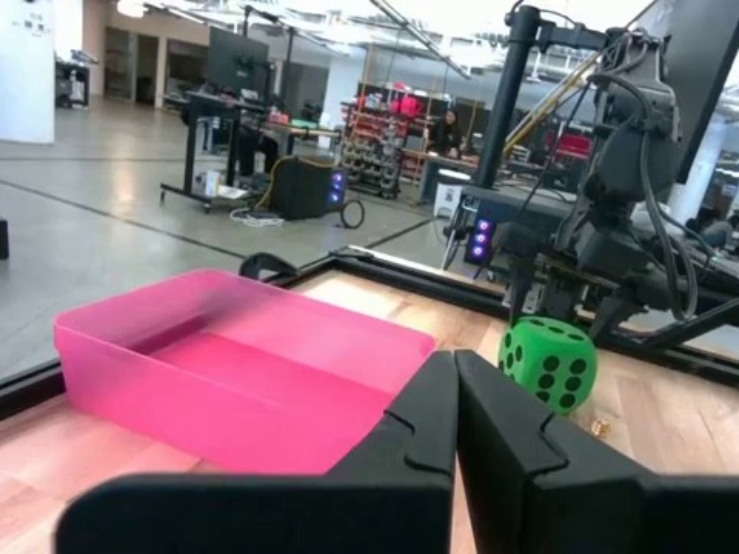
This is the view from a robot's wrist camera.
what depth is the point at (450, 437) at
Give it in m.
0.07
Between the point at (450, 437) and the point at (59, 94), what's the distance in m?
6.90
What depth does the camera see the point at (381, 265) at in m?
0.86
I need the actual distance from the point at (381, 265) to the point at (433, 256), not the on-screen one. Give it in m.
2.93
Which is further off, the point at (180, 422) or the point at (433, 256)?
point at (433, 256)
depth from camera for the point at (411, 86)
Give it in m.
4.94
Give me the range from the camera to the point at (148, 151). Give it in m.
5.72
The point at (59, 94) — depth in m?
5.73
